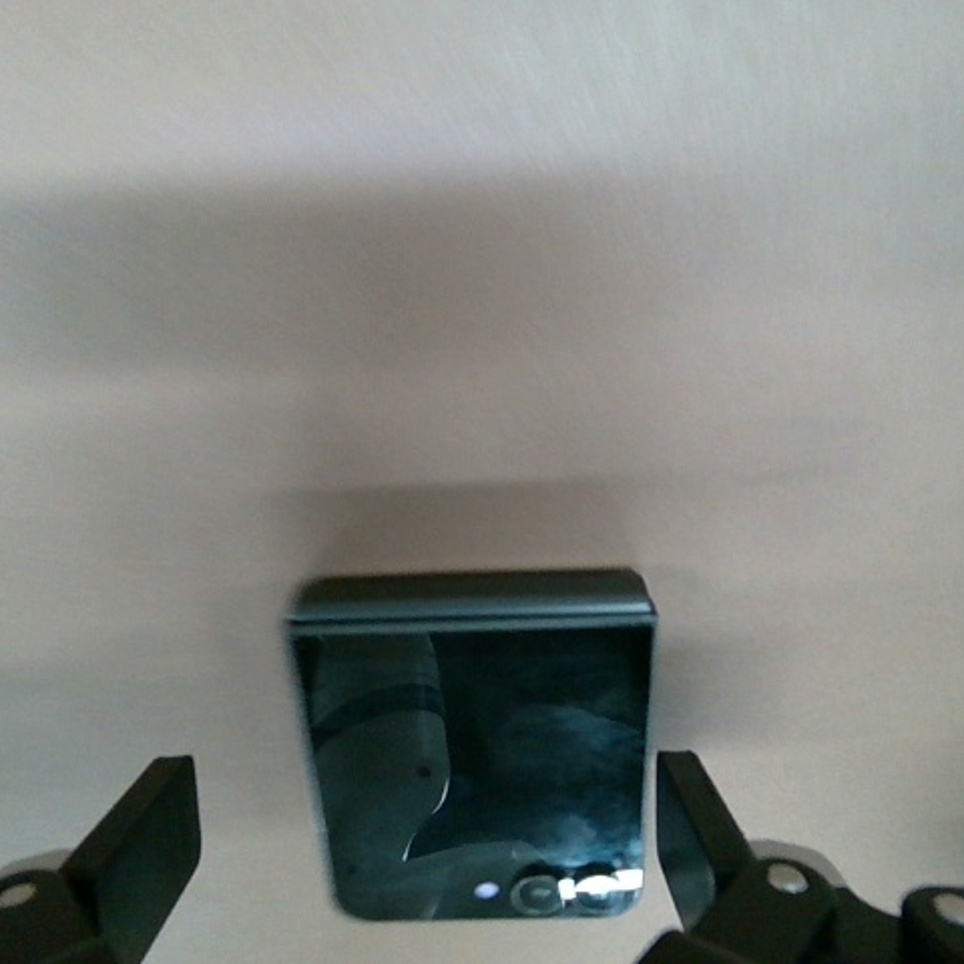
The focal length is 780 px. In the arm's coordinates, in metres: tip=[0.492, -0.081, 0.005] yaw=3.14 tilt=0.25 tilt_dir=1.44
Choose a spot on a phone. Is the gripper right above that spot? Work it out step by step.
Phone: at (478, 742)
Where the gripper would land: (427, 768)
Error right in the picture ≈ 0.012 m
Error up in the picture ≈ 0.010 m
Picture right, in the arm's axes = (cos(yaw), sin(yaw)) = (cos(3.14), sin(3.14)) = (-1.000, 0.002)
Picture up, in the arm's axes = (-sin(yaw), cos(yaw)) = (-0.002, -1.000)
Move = error right × picture right + error up × picture up = 0.012 × (-1.000, 0.002) + 0.010 × (-0.002, -1.000) = (-0.012, -0.010) m
Goal = tip + move = (0.492, -0.081) + (-0.012, -0.010) = (0.480, -0.091) m
Length of the move = √((-0.012)² + (-0.010)²) = 0.016 m
Lined up (within 0.02 m)? 0.016 < 0.02, so yes
